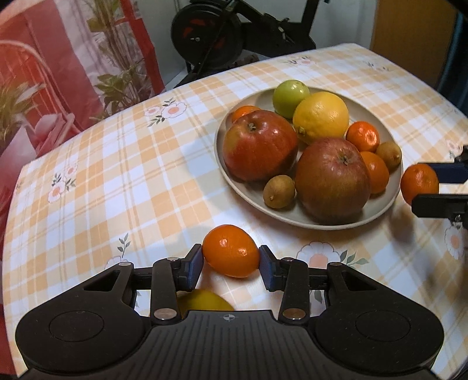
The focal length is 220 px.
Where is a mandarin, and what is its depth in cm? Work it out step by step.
Pixel: (230, 254)
Edges: (212, 229), (250, 275)
Size in pixels = sqrt((250 - 212)**2 + (275 - 229)**2) = 60 px
Actual size ~ 4.1 cm
Distance from the camera = focal length * actual size / size in pixels = 220 * 4.1 / 60 = 15.0 cm
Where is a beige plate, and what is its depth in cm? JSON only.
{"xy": [254, 201], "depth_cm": 17.6}
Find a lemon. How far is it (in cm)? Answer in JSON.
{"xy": [321, 117], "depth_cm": 17.6}
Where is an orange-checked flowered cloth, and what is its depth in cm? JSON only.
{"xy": [102, 175], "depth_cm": 24.3}
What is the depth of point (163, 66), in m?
1.198
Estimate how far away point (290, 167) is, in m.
0.181
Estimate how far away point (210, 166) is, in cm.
22.5
